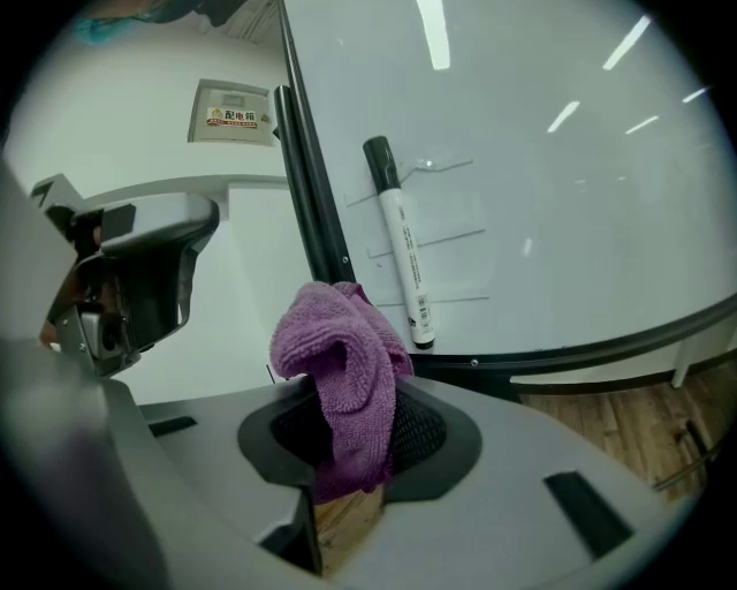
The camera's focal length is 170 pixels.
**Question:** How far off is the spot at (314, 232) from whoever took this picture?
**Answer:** roughly 14.7cm

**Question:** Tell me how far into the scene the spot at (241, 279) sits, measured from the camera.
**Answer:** roughly 75.4cm

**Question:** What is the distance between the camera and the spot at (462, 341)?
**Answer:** roughly 11.7cm

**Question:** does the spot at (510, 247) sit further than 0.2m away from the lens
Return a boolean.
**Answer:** false

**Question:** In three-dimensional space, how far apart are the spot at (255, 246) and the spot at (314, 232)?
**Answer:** roughly 78.6cm

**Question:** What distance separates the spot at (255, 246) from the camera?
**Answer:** roughly 75.0cm

